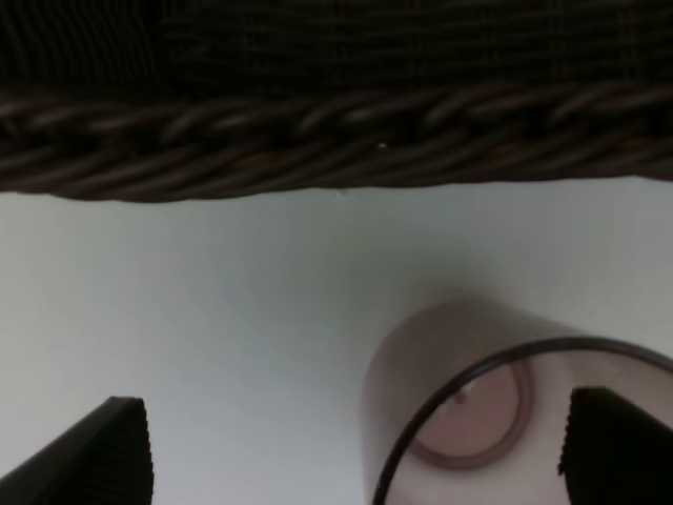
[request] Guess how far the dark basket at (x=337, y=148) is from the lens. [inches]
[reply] I'd estimate 4.1 in.
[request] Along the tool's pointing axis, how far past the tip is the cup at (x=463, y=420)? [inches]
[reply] About 2.6 in, forward only.
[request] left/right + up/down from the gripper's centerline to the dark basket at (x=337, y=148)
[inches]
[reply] Move 0.2 in to the left and 2.0 in up.
